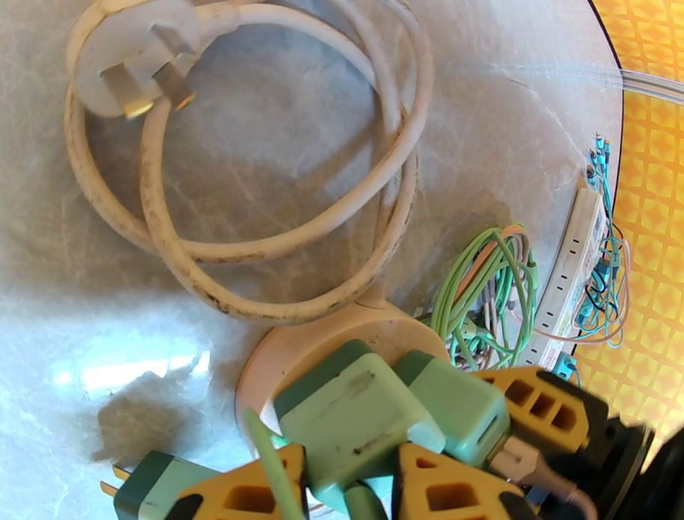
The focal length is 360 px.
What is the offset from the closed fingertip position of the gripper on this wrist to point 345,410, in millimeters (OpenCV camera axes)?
(-2, -10, 8)

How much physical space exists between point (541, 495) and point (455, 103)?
0.190 meters

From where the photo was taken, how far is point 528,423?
0.114 meters

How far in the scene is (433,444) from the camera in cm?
9.3

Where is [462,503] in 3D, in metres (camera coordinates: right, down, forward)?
(0.028, 0.053, 0.068)

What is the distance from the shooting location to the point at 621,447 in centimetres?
9.5

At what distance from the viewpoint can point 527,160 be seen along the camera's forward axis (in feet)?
0.762

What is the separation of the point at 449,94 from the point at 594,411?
16.3 cm

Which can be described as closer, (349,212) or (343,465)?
(343,465)

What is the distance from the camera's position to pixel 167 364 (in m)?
0.119

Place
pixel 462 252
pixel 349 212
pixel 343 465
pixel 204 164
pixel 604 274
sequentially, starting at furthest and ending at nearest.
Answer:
1. pixel 604 274
2. pixel 462 252
3. pixel 349 212
4. pixel 204 164
5. pixel 343 465

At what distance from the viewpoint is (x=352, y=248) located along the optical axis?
0.511 ft

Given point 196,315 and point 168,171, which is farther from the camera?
point 196,315

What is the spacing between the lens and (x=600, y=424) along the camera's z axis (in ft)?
0.337

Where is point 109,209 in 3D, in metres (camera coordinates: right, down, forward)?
(-0.067, -0.019, 0.085)

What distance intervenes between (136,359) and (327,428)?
0.072 meters

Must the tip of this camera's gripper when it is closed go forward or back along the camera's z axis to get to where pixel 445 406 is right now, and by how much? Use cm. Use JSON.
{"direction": "forward", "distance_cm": 2.1}

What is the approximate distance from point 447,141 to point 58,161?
0.564ft

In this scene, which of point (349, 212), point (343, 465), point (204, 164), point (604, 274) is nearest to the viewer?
point (343, 465)

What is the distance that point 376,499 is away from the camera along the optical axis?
3.12 inches

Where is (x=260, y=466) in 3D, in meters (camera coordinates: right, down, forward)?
(-0.020, 0.045, 0.075)

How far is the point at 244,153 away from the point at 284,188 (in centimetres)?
2.1

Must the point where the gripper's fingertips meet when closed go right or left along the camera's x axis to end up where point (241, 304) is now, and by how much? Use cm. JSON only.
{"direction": "left", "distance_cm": 3.4}

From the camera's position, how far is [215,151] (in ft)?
0.348

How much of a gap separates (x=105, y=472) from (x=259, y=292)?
0.110m

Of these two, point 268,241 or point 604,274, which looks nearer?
point 268,241

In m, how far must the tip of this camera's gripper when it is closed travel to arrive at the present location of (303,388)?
0.030
